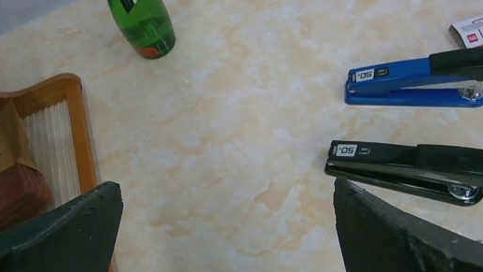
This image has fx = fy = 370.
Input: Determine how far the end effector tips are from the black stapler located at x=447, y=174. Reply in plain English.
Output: The gap from the gripper tips to the black stapler located at x=447, y=174 is around 0.261 m.
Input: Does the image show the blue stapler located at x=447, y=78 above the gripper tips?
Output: Yes.
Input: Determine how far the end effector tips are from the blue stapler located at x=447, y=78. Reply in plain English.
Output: The gap from the gripper tips to the blue stapler located at x=447, y=78 is around 0.329 m.
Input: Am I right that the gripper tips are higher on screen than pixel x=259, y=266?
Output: Yes.
